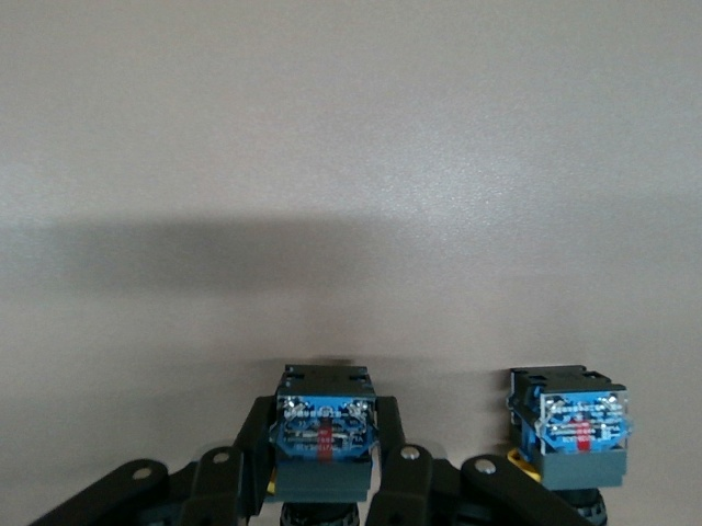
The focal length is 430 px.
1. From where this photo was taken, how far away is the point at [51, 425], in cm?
17.0 cm
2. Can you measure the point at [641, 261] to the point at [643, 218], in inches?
0.7 in
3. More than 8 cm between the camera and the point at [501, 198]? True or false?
true
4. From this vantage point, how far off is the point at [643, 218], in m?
0.172 m
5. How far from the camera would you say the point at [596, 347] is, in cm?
17.6 cm
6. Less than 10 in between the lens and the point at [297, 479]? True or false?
true
